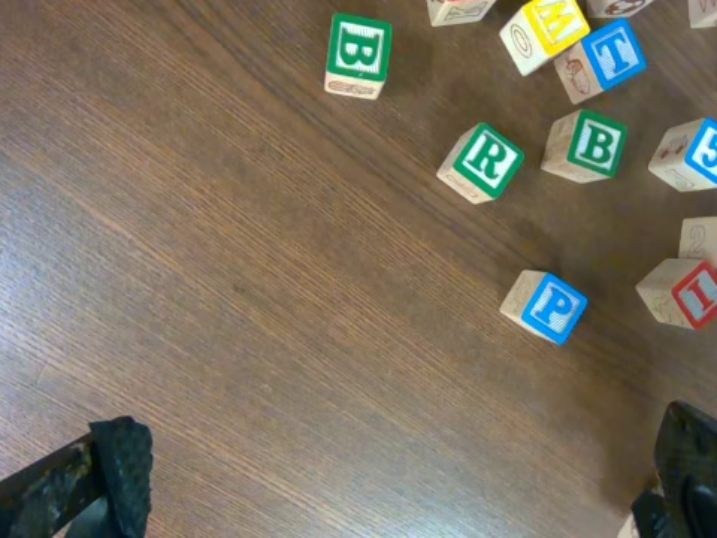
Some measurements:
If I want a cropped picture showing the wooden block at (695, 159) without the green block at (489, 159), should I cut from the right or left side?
Left
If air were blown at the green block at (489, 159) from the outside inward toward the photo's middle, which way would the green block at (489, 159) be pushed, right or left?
Left
